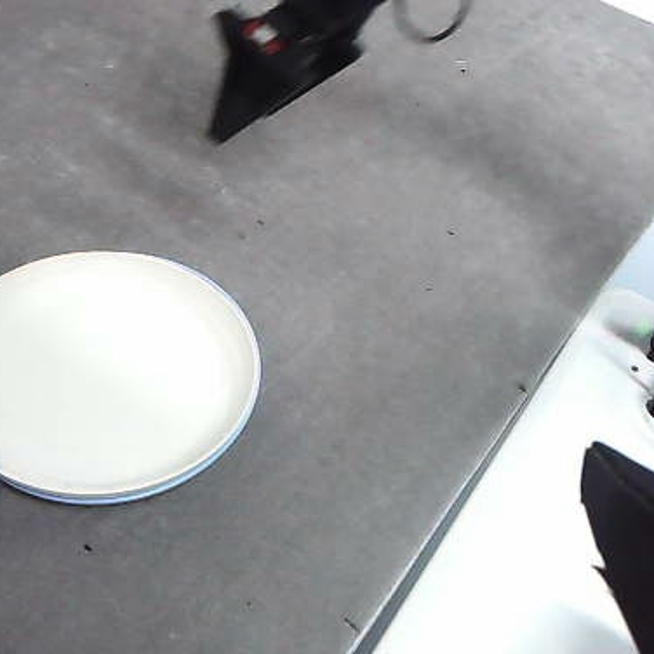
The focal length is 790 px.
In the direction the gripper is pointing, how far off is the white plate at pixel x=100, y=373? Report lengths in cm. 38.1
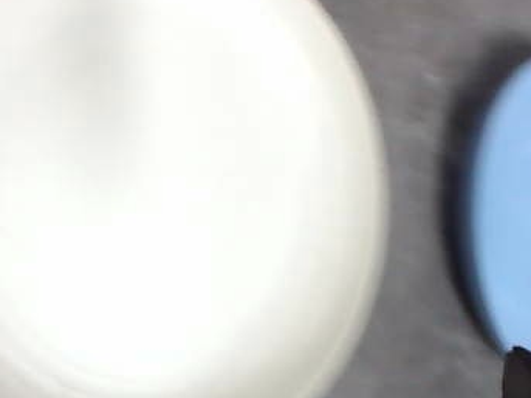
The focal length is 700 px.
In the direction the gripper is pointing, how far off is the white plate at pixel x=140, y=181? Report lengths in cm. 15.3
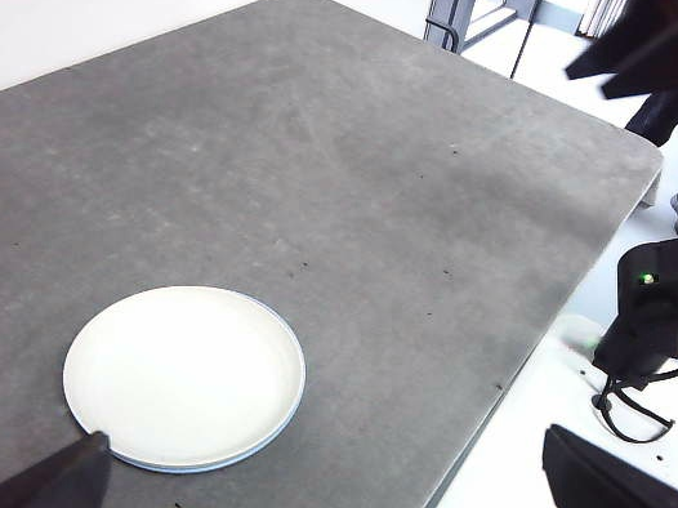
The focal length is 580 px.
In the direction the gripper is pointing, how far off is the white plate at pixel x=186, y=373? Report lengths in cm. 38.3
